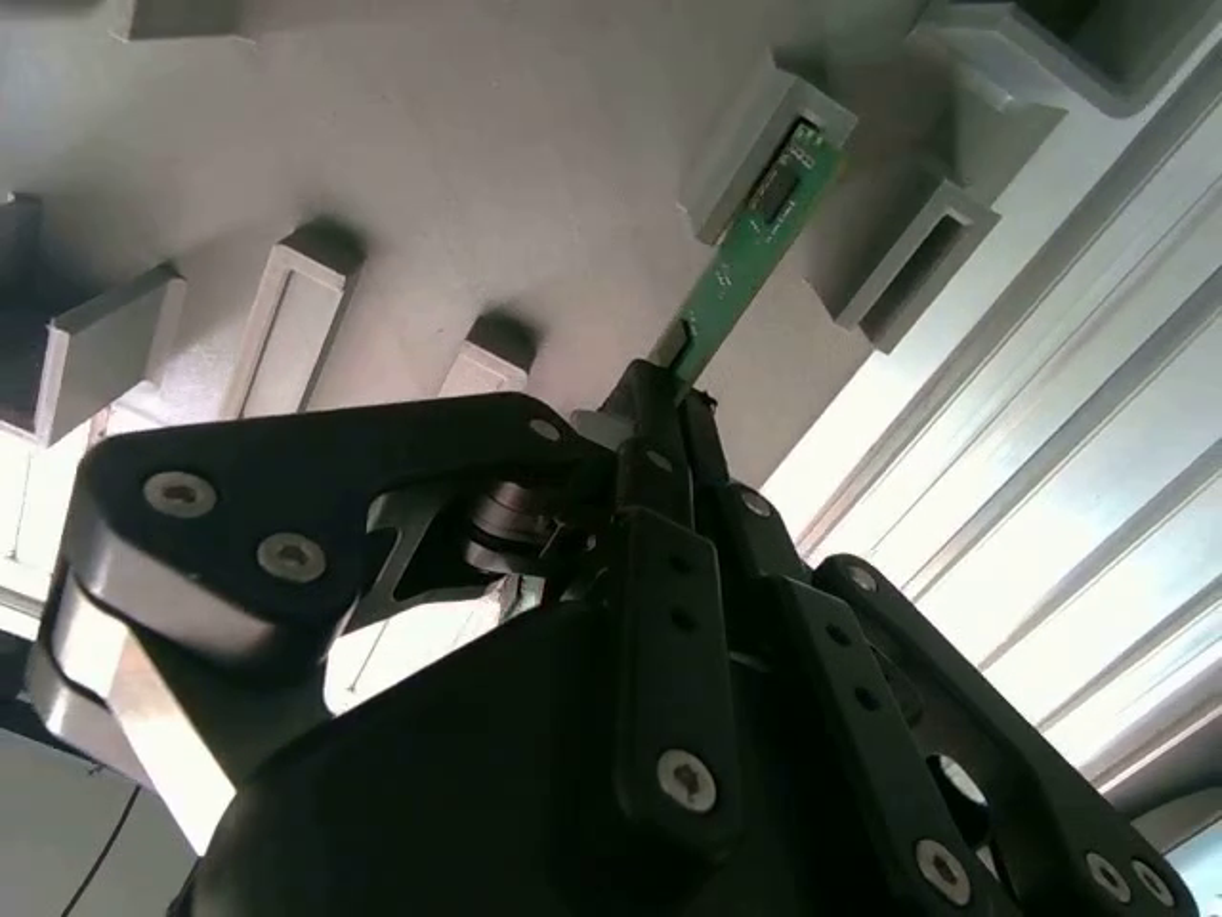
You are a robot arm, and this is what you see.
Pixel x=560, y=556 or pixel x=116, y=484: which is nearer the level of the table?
pixel x=560, y=556

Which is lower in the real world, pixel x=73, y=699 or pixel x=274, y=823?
pixel x=73, y=699

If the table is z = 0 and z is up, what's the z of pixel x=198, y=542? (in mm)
123

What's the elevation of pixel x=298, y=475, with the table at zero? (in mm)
109

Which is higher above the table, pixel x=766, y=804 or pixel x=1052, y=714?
pixel x=766, y=804

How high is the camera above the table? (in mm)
179

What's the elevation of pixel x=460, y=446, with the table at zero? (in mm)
90

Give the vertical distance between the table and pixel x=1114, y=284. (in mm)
0

